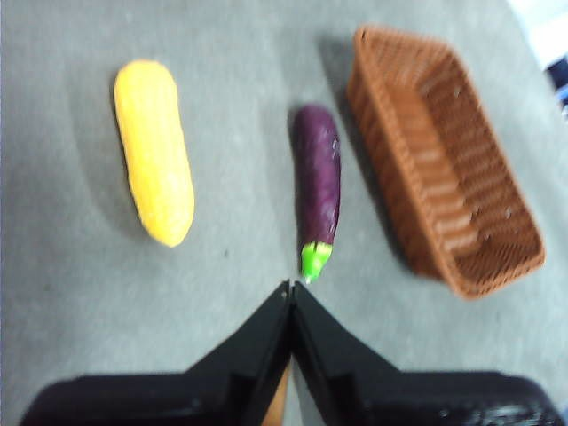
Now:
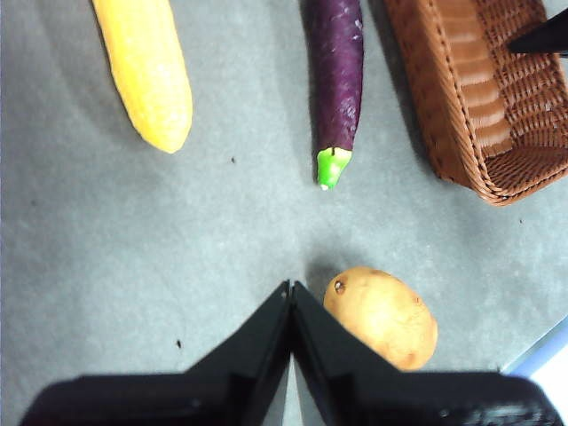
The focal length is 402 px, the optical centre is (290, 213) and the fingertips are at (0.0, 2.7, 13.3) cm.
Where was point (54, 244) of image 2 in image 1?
[61, 325]
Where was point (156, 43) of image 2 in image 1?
[168, 158]
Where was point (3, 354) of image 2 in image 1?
out of view
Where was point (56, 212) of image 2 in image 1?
[66, 297]
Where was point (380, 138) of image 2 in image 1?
[358, 237]
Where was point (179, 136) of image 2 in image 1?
[181, 232]
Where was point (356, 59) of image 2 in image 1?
[334, 173]
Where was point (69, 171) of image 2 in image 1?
[82, 261]
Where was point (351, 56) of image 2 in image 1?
[330, 170]
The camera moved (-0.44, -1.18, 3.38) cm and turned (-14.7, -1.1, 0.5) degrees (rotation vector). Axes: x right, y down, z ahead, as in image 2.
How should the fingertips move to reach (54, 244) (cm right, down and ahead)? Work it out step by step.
In image 1: (61, 325)
Lens distortion: small
Corrected for the turn = (61, 325) rotated by (14.7, 1.1, -0.5) degrees = (80, 220)
Shift in x = 80 − 54 = 26 px
Pixels from centre = 80 − 290 = -210 px
Depth = (focal length × move right − pixels from centre × move ahead) ÷ shift = (402 × (-0.44) − (-210) × 3.38) ÷ 26 = (-176.88 − (-709.8)) ÷ 26 = 532.92 ÷ 26 = 20.5 cm
Right of the camera = (x − centre x) × depth ÷ focal length = (54 − 290) × 20.5 ÷ 402 = -12.0 cm
Down from the camera = (y − centre y) × depth ÷ focal length = (244 − 213) × 20.5 ÷ 402 = 1.6 cm
From the fingertips = (right, down, depth) − fingertips = (-12.0, 1.6, 20.5) − (0.0, 2.7, 13.3) = (-12.0, -1.1, 7.2) cm
Between the fingers? no
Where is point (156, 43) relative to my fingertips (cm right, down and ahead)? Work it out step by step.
In image 1: (168, 158)
Lens distortion: small
Corrected for the turn = (168, 158) rotated by (14.7, 1.1, -0.5) degrees = (167, 48)
Shift in x = 167 − 156 = 11 px
Pixels from centre = 167 − 290 = -123 px
Depth = (focal length × move right − pixels from centre × move ahead) ÷ shift = (402 × (-0.44) − (-123) × 3.38) ÷ 11 = (-176.88 − (-415.74)) ÷ 11 = 238.86 ÷ 11 = 21.7 cm
Right of the camera = (x − centre x) × depth ÷ focal length = (156 − 290) × 21.7 ÷ 402 = -7.2 cm
Down from the camera = (y − centre y) × depth ÷ focal length = (43 − 213) × 21.7 ÷ 402 = -9.2 cm
From the fingertips = (right, down, depth) − fingertips = (-7.2, -9.2, 21.7) − (0.0, 2.7, 13.3) = (-7.2, -11.9, 8.4) cm
Between the fingers? no
